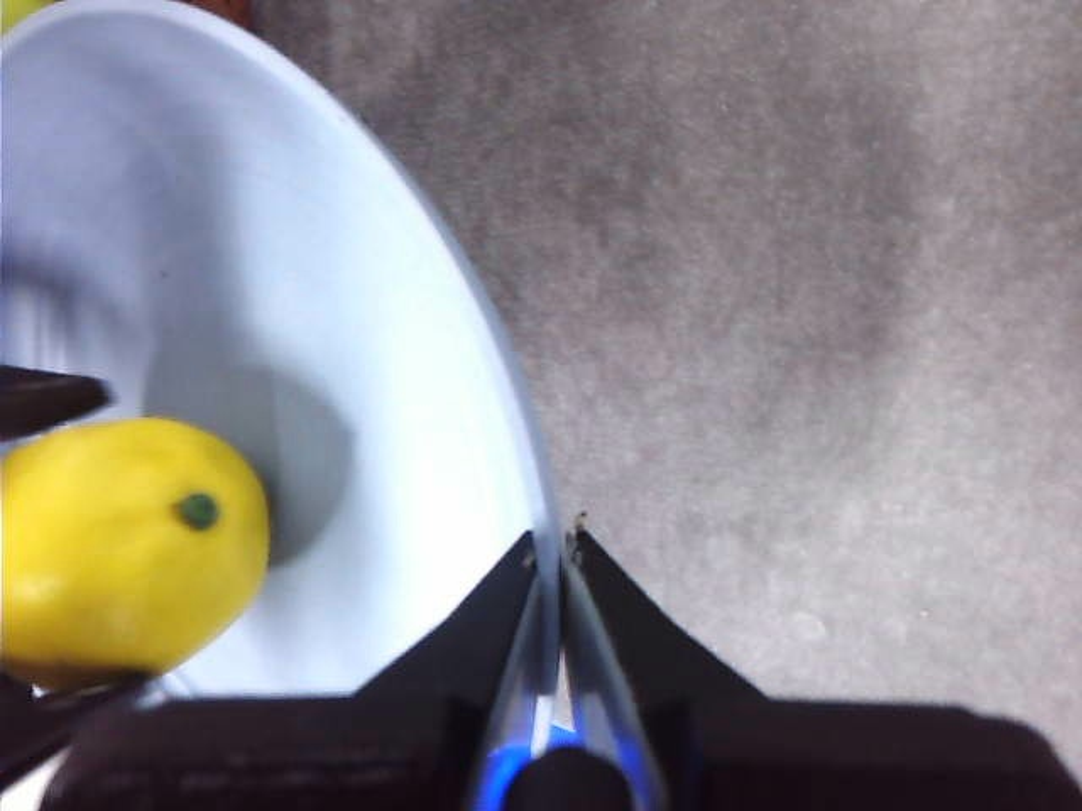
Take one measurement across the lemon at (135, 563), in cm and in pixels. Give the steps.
Actual size ≈ 5.8 cm
Edge pixels: (135, 418), (135, 673)
Size in pixels = 673 - 418 = 255 px
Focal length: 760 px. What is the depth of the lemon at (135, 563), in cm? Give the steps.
Distance from the camera = focal length · actual size / size in pixels = 760 · 5.8 / 255 = 17.3 cm
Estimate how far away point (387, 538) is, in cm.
16.9
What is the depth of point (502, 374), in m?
0.12
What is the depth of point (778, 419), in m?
0.21
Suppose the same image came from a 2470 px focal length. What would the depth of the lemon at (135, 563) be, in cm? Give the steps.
Distance from the camera = focal length · actual size / size in pixels = 2470 · 5.8 / 255 = 56.2 cm
